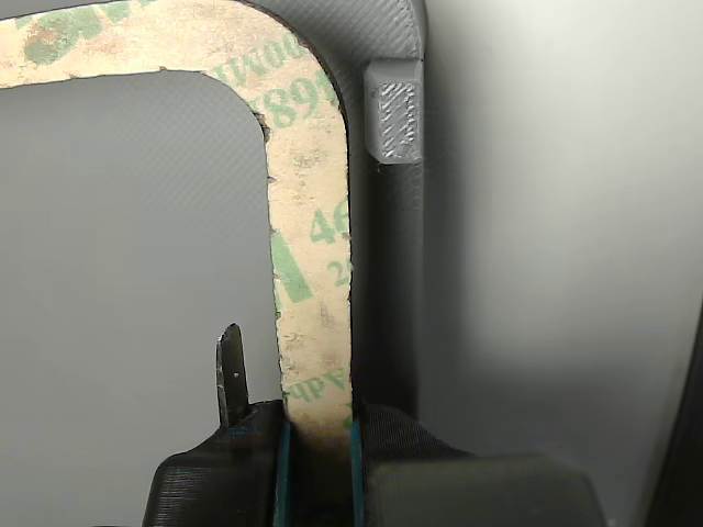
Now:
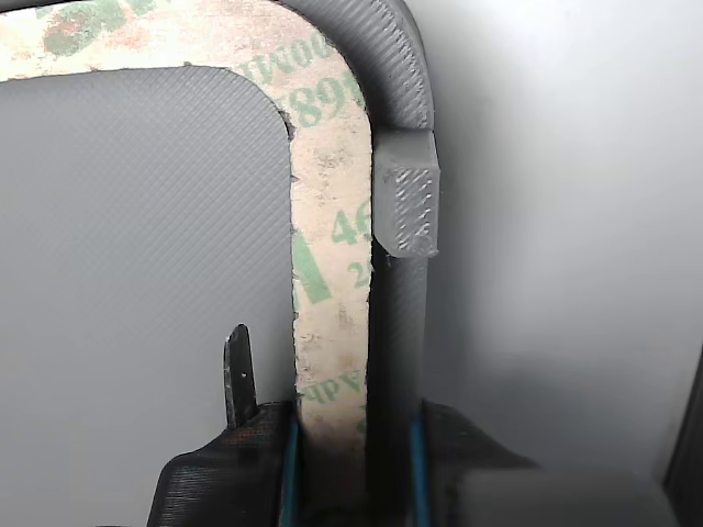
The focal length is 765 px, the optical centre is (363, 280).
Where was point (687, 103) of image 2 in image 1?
[675, 48]
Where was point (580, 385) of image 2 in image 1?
[585, 326]
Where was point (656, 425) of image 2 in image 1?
[662, 367]
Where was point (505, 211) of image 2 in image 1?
[505, 152]
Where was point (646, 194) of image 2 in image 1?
[640, 136]
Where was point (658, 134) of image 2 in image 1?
[649, 78]
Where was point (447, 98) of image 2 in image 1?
[445, 46]
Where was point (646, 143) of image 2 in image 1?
[637, 86]
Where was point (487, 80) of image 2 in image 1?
[482, 29]
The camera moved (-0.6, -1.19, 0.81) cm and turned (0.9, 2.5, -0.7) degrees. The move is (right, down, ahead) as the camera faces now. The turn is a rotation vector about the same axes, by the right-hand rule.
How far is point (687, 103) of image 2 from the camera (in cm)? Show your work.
In image 1: (675, 48)
Lens distortion: too large to triangulate
Depth ≈ 15.9 cm
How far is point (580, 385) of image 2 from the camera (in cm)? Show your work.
In image 1: (585, 326)
Lens distortion: too large to triangulate
Depth ≈ 19.3 cm
